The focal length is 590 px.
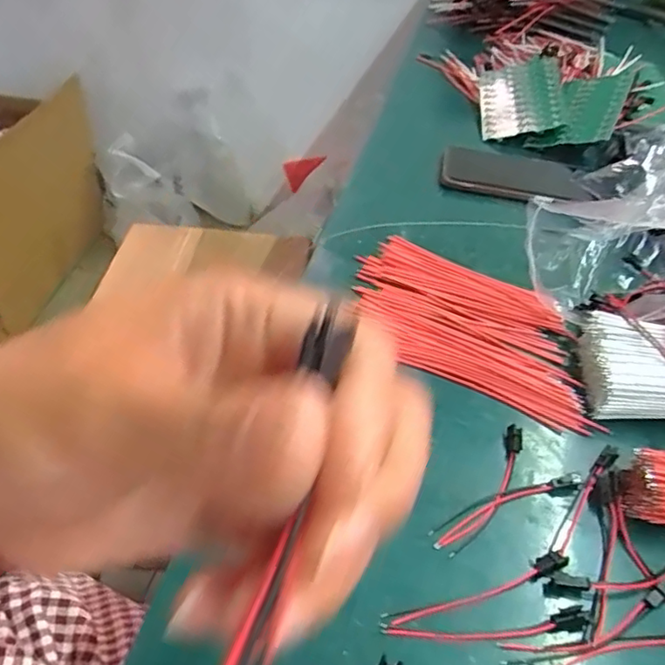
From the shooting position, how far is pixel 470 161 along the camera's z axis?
24.81 inches

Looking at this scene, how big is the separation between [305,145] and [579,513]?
1.241 metres

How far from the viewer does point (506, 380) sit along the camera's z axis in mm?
400

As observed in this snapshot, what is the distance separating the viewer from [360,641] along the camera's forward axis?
281 millimetres

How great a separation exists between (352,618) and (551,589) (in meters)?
0.109

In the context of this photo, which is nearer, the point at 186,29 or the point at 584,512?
the point at 584,512

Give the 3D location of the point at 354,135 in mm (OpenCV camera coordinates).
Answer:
(49, -437, 1321)

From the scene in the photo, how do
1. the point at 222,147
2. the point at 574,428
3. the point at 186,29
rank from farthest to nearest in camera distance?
the point at 222,147 → the point at 186,29 → the point at 574,428

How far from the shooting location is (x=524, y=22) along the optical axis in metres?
0.822

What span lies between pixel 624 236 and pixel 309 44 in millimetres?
953

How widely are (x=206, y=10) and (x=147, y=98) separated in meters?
0.295

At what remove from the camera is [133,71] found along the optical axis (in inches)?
59.08

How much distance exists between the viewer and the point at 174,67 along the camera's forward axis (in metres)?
1.463

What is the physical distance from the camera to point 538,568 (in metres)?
0.311

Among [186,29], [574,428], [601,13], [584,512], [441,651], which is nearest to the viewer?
[441,651]

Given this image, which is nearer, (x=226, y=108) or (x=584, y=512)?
(x=584, y=512)

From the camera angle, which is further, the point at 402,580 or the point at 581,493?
the point at 581,493

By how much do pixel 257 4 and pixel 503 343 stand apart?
110.8 cm

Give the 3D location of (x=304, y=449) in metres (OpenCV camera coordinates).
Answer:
(-0.005, 0.019, 0.096)

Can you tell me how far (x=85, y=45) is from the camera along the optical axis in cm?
151.2

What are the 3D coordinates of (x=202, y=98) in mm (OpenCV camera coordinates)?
(-324, -581, 1476)

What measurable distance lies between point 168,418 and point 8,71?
1820 millimetres

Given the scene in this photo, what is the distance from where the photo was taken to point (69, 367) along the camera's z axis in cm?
12.2
